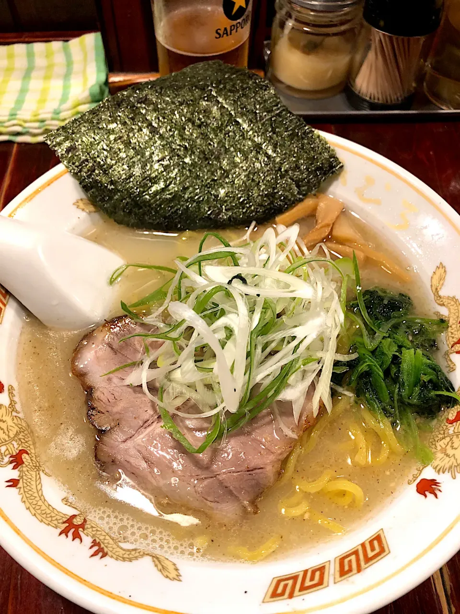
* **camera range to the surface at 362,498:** 25 centimeters
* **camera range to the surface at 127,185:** 30 centimeters
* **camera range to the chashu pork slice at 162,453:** 25 centimeters
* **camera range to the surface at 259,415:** 26 centimeters
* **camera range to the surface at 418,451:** 25 centimeters
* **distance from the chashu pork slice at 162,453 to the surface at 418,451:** 10 centimeters
